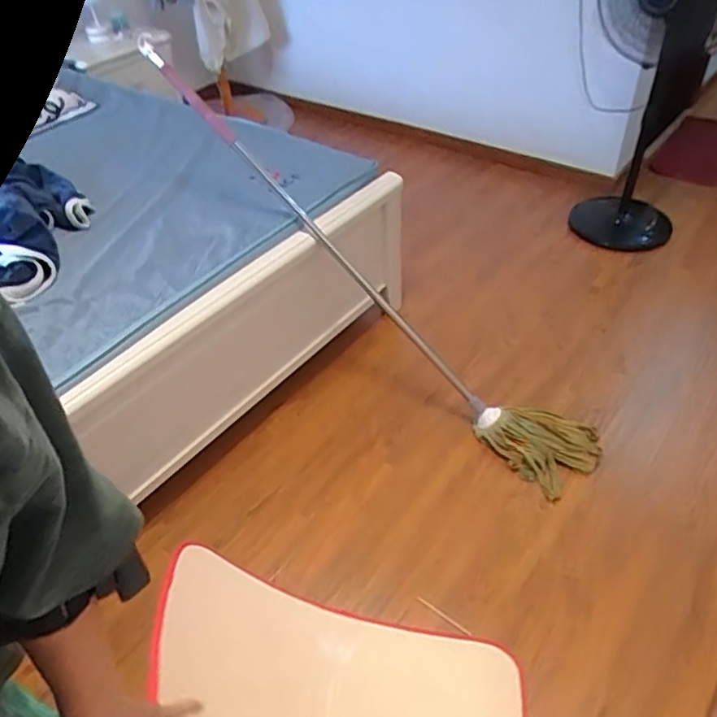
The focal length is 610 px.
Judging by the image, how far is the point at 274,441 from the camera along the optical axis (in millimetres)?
1629

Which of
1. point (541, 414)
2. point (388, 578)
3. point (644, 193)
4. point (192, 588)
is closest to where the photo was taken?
point (192, 588)

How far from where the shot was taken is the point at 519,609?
1.322m

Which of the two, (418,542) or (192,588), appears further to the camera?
(418,542)

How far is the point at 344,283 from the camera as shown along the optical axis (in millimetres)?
1537

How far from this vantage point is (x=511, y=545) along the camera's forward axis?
4.611ft

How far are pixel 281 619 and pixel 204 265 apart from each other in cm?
82.0

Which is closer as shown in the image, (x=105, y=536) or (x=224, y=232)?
(x=105, y=536)

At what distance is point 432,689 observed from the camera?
3.878ft

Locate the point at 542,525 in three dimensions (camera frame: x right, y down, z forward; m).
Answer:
(0.430, 0.390, 1.417)

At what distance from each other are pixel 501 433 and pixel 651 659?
57.4 cm

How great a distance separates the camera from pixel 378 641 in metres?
1.243

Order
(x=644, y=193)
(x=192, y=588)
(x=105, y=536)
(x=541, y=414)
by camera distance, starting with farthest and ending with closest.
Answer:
1. (x=644, y=193)
2. (x=541, y=414)
3. (x=192, y=588)
4. (x=105, y=536)

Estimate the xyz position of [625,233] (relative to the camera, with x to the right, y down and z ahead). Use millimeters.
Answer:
(901, -421, 2047)

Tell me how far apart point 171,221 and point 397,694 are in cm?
126.4

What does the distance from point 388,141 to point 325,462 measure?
168.8 cm

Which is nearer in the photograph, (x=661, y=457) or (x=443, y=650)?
(x=443, y=650)

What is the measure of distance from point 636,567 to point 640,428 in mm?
367

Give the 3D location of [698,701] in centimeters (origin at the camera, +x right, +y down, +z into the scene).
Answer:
(65.3, 65.9, 116.5)

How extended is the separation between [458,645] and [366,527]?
0.354 metres

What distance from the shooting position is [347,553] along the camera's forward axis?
1457mm

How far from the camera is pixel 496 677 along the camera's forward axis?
1.213 m

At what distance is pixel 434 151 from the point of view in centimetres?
255.5
